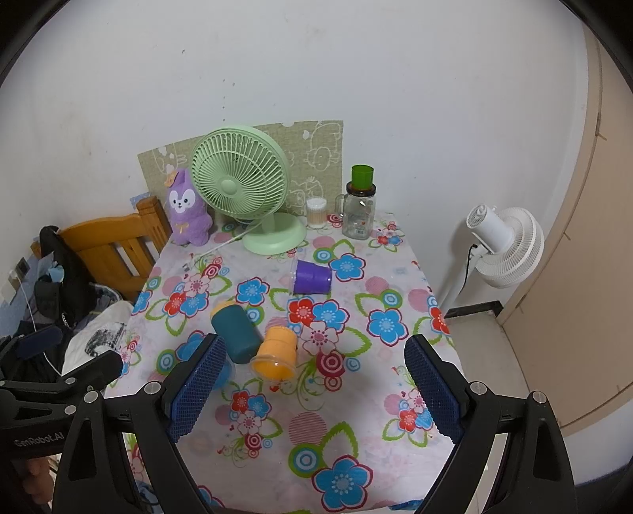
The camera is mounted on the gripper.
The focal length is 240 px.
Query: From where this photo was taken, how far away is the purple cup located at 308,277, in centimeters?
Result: About 47.0 centimeters from the camera.
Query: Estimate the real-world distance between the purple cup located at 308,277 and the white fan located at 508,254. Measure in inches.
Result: About 24.8 inches, straight-line.
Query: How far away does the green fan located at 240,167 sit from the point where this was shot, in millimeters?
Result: Roughly 394 millimeters.
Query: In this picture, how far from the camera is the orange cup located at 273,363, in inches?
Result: It's roughly 13.8 inches from the lens.
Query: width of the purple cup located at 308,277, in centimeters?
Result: It measures about 7.9 centimeters.
